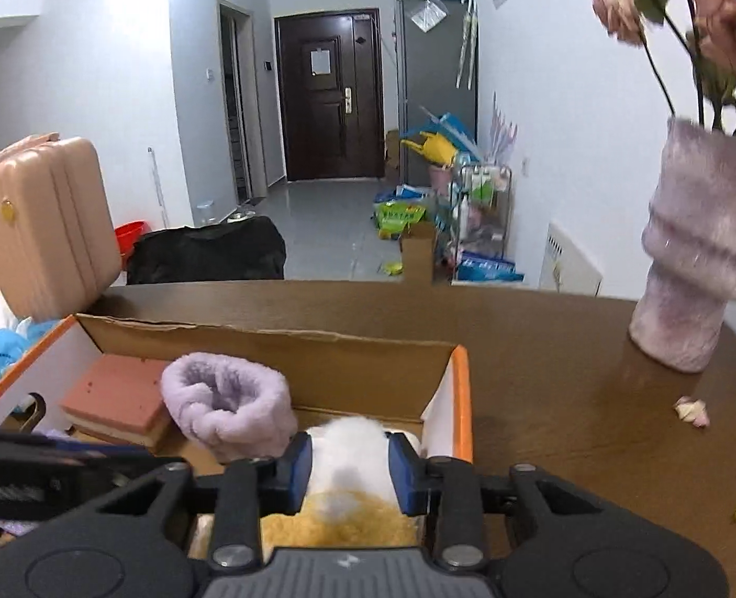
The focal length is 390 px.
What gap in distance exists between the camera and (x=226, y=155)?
303.7cm

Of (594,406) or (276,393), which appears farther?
(594,406)

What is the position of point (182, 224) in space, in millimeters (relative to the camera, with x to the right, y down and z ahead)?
(-1321, -571, 2566)

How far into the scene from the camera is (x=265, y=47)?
11.707ft

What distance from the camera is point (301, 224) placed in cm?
309.5

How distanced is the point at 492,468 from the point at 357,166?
4.525m

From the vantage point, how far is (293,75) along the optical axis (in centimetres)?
392.1

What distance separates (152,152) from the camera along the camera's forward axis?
2.275m

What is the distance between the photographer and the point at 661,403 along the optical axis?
0.265m

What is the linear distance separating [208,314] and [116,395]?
0.572 feet

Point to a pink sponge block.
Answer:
(113,391)

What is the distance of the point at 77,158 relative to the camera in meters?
0.357

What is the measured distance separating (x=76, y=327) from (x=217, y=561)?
328 millimetres

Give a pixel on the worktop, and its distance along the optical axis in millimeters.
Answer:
(532,328), 372 millimeters

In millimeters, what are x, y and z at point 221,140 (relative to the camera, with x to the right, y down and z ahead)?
(-1189, -1353, 2896)

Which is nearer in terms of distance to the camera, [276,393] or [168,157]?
[276,393]

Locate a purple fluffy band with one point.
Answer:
[229,398]

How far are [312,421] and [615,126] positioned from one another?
38.60 inches

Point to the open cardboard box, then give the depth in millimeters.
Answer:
[265, 349], 252 millimeters

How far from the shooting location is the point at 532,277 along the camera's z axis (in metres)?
1.433

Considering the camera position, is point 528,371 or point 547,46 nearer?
point 528,371
